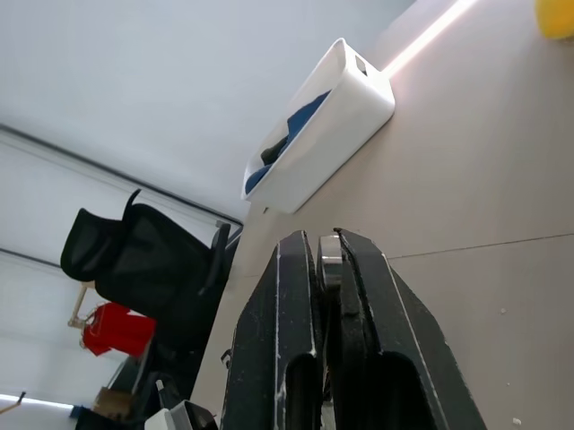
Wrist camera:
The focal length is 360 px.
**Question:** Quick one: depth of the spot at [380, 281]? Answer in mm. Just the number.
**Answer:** 69

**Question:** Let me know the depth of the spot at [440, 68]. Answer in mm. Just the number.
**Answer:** 391

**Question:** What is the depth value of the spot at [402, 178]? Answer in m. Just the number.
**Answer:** 0.373

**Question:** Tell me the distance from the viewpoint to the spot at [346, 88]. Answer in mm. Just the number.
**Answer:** 404

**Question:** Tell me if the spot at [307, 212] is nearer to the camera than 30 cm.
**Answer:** no

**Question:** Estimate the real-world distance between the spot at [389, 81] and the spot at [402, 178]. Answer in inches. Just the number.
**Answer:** 7.1

